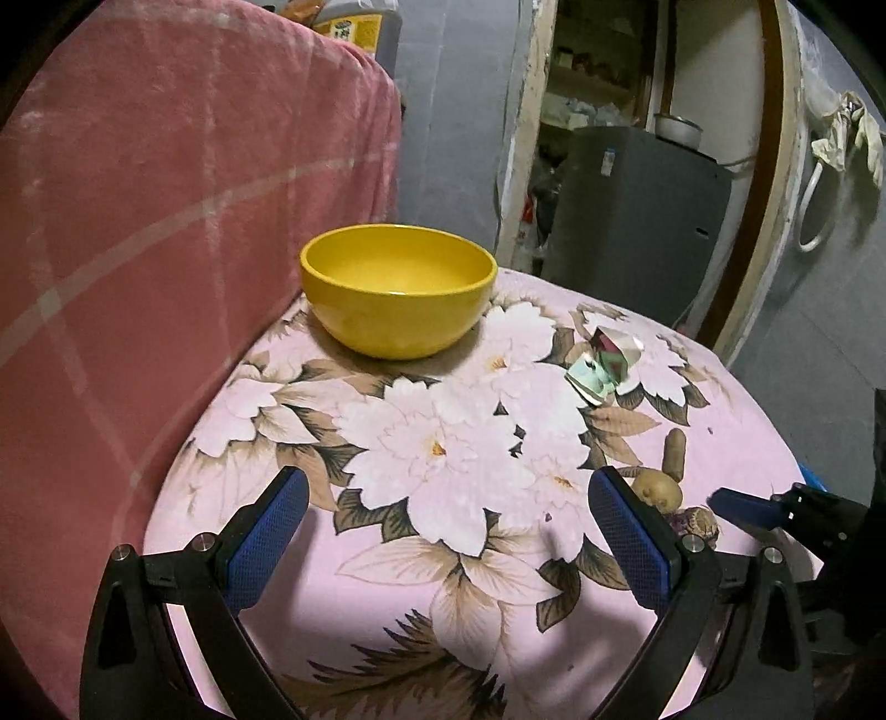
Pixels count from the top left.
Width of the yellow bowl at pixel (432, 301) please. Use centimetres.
11.7 centimetres.
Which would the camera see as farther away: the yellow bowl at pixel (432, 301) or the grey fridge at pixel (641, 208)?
The grey fridge.
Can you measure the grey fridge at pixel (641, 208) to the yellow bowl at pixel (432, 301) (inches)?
40.7 inches.
